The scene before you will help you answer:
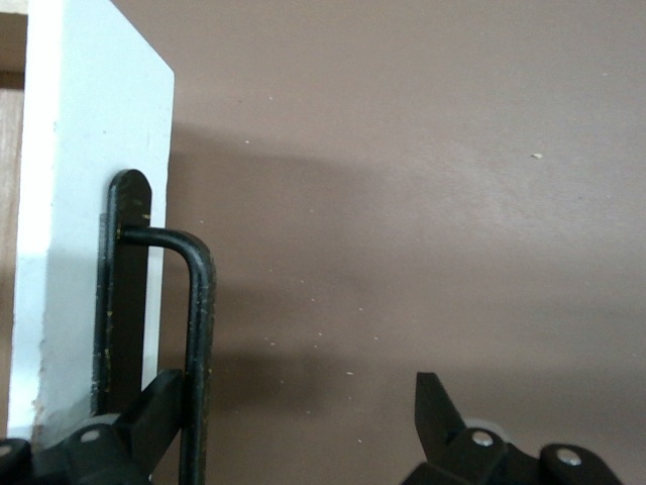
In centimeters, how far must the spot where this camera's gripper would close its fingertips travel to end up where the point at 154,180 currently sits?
11.2

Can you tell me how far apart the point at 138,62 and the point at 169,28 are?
0.572 ft

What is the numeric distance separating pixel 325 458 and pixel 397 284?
14.4 cm

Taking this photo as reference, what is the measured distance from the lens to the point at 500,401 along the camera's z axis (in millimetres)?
295

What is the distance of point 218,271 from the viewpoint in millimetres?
298

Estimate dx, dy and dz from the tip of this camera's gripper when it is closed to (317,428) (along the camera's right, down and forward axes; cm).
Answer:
(0.4, 7.7, 13.4)

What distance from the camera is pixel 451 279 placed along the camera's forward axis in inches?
11.65

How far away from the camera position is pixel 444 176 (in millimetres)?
296

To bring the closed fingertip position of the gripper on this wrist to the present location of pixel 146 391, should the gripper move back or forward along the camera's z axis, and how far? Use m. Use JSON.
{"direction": "back", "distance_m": 0.035}

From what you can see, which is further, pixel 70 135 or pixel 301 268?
pixel 301 268

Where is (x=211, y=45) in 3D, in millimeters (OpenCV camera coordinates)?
(-88, -153, 297)

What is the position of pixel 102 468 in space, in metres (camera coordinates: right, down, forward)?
(-0.050, 0.049, 0.086)

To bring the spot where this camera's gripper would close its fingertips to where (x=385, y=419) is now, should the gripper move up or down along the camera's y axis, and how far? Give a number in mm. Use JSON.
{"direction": "down", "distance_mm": 69}

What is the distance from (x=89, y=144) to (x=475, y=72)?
272 mm

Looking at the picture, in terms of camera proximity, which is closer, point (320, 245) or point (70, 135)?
point (70, 135)

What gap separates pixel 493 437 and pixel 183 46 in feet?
1.051

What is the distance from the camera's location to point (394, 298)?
0.296 meters

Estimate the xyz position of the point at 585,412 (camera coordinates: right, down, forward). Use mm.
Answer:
(197, 126, 294)

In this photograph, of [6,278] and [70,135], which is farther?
[6,278]

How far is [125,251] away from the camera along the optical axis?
14.5 centimetres

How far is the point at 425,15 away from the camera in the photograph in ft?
0.968

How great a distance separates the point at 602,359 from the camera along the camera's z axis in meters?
0.294

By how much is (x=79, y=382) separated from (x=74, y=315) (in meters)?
0.023

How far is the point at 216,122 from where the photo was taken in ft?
0.976

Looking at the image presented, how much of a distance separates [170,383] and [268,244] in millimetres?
169
